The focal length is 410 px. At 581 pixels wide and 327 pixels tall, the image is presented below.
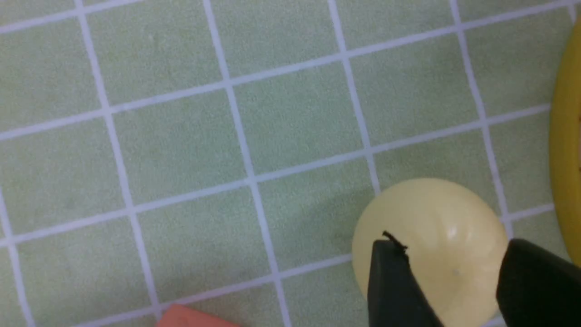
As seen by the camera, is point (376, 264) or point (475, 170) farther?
point (475, 170)

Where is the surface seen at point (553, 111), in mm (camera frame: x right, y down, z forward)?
(103, -23, 163)

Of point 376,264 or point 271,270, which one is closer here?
point 376,264

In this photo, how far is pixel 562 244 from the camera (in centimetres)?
16.5

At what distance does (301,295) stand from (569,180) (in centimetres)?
11.1

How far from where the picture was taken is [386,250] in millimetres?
107

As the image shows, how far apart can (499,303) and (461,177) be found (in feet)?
0.202

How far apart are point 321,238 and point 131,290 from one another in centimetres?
7.6

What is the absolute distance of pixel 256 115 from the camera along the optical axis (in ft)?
0.523

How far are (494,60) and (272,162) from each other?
0.318 ft

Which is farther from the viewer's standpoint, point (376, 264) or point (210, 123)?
point (210, 123)

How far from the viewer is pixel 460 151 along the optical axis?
0.164 metres

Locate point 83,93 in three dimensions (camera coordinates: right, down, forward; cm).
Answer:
(-7.9, -2.8, 15.6)

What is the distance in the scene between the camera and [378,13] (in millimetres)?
161

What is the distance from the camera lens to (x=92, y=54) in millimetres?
156

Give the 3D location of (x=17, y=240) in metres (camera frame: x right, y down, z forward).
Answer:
(-0.104, 0.027, 0.155)

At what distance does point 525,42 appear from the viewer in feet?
0.539

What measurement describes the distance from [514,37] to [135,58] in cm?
14.9

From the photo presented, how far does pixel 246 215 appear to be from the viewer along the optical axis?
16.0 centimetres

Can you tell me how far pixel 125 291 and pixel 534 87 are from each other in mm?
180

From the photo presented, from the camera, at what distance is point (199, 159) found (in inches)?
6.25
